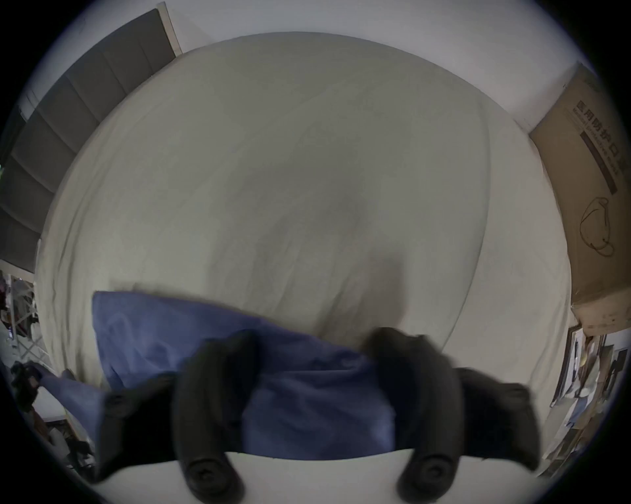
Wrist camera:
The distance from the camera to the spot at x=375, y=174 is 12.8 centimeters.
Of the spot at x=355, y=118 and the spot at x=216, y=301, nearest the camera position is the spot at x=216, y=301.
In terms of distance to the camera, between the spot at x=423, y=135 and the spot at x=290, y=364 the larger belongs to the spot at x=423, y=135.
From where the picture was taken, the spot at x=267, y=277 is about 10.9 centimeters away.
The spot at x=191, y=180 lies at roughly 12.7 centimeters from the camera.
